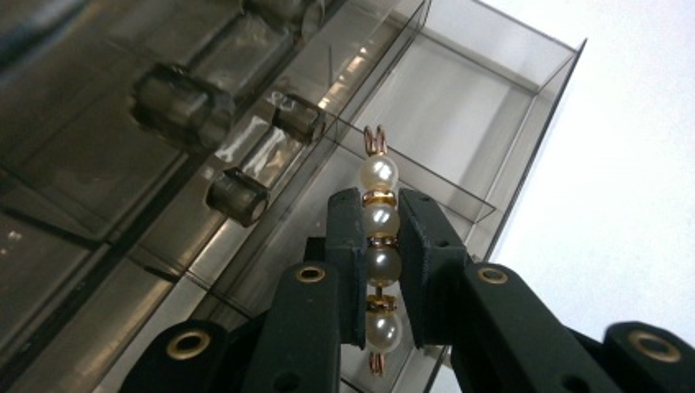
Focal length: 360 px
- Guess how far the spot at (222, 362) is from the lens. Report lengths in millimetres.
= 53
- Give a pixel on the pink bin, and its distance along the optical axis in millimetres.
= No pink bin in view.
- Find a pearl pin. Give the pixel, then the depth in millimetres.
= (379, 246), 93 mm
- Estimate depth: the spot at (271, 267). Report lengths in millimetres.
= 131
